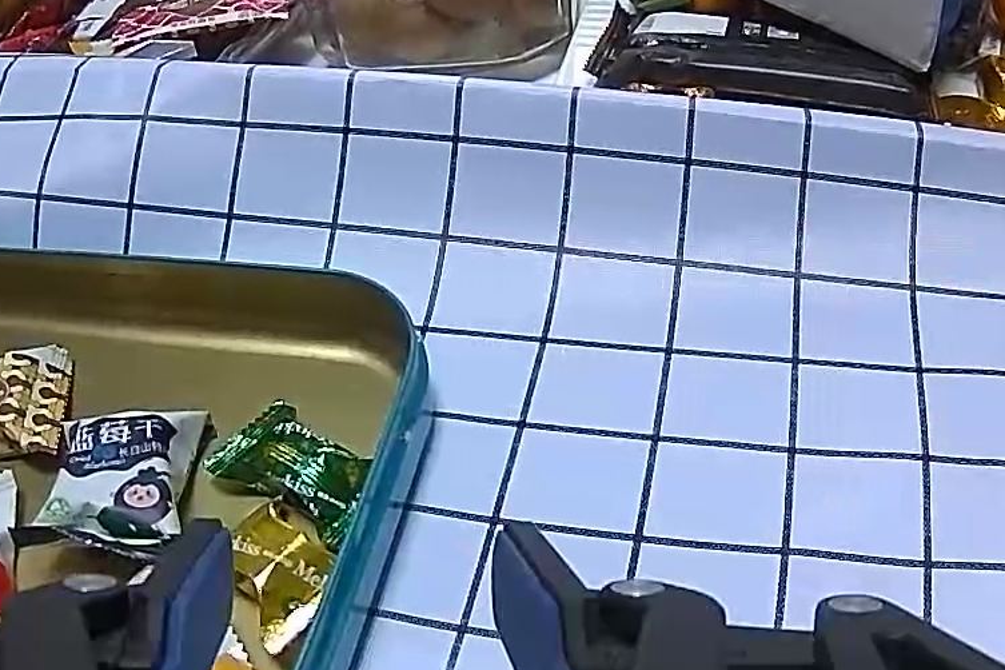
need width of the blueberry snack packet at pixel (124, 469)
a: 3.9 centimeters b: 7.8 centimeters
a
